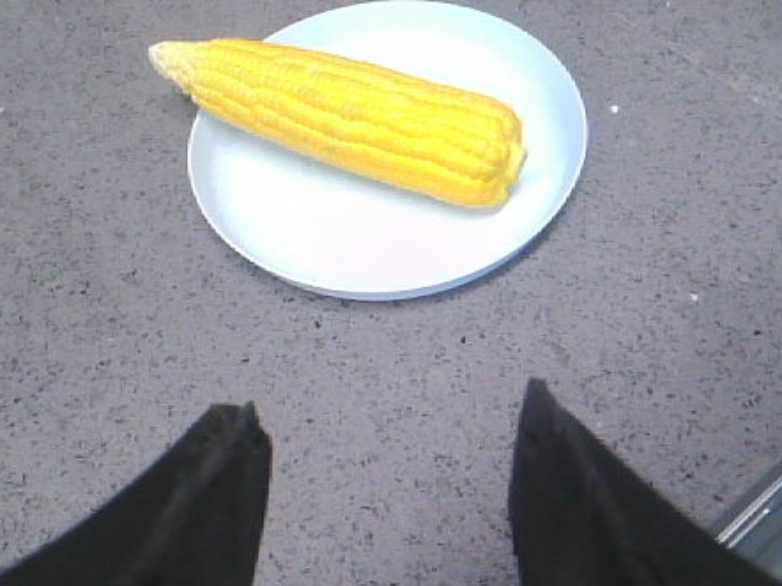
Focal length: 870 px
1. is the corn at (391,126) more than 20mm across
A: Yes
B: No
A: Yes
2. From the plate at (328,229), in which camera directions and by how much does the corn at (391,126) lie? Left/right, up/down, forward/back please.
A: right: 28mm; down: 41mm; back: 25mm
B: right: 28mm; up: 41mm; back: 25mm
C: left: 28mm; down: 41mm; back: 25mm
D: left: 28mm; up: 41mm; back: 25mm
B: right: 28mm; up: 41mm; back: 25mm
